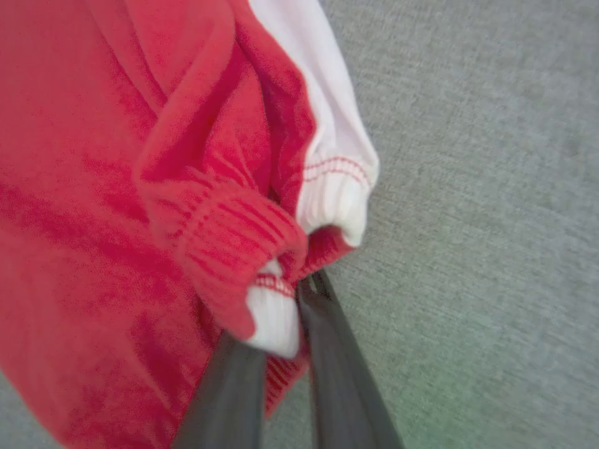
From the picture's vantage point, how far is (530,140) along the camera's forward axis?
0.097m

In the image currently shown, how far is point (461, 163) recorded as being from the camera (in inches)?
3.85

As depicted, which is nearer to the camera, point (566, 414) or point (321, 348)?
point (321, 348)

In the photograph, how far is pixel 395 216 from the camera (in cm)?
9.8

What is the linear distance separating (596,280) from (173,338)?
0.433 ft

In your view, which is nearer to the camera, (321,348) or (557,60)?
(321,348)

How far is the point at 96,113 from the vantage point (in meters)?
0.113

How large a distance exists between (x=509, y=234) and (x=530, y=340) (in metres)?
0.031

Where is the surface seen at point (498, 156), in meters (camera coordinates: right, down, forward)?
(0.060, -0.020, 0.097)

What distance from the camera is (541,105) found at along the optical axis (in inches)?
3.83

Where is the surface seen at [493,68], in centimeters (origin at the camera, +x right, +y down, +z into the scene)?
(6.1, -4.9, 10.0)

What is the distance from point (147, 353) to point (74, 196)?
2.61 inches

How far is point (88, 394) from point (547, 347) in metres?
0.154

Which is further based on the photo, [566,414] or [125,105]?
[125,105]

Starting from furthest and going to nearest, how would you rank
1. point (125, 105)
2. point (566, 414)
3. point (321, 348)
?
point (125, 105)
point (566, 414)
point (321, 348)

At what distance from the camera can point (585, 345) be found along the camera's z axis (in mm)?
91

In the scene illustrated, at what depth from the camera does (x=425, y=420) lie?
9.4 centimetres

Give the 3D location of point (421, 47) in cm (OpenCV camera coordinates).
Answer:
(4.0, -5.8, 10.2)

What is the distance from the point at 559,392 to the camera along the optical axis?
3.57 inches

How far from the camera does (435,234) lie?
0.097 meters

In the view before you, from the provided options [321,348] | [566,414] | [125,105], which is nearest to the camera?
[321,348]

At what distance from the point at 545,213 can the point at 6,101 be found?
0.202 metres

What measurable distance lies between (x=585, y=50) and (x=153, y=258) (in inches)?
6.15
